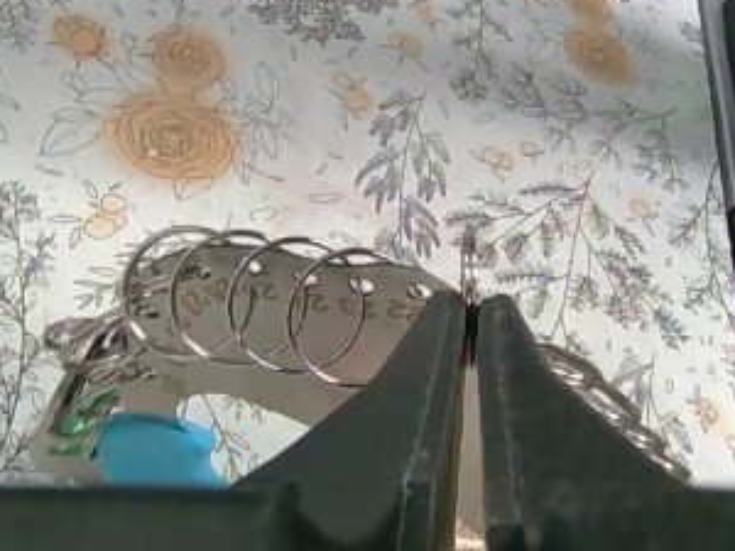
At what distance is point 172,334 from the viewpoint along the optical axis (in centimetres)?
18.3

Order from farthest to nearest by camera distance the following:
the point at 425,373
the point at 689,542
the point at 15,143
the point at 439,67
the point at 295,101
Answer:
the point at 439,67, the point at 295,101, the point at 15,143, the point at 425,373, the point at 689,542

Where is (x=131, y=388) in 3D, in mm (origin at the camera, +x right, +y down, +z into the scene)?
(-45, 21, 192)

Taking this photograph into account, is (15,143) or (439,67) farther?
(439,67)

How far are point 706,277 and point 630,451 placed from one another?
32.4cm

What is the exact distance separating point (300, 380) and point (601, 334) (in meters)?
0.20

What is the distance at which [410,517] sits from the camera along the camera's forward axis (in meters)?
0.07

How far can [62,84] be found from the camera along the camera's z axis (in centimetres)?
34.5

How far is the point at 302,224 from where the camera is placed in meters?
0.34

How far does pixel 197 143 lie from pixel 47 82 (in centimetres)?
5.5

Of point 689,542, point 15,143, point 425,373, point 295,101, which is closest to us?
point 689,542

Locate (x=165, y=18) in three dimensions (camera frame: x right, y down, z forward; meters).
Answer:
(-0.079, -0.101, 0.379)

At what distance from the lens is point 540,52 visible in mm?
442

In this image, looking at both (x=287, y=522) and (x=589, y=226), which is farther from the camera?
(x=589, y=226)

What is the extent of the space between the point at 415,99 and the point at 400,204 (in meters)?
0.06

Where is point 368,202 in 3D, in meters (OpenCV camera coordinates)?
(0.001, -0.028, 0.356)

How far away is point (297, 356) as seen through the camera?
176 millimetres

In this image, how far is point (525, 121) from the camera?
410 mm

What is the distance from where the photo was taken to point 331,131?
371 millimetres

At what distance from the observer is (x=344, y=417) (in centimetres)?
9.8

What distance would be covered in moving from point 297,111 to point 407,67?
0.06 meters

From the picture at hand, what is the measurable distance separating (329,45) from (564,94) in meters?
0.11

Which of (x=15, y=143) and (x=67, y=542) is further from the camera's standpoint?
(x=15, y=143)
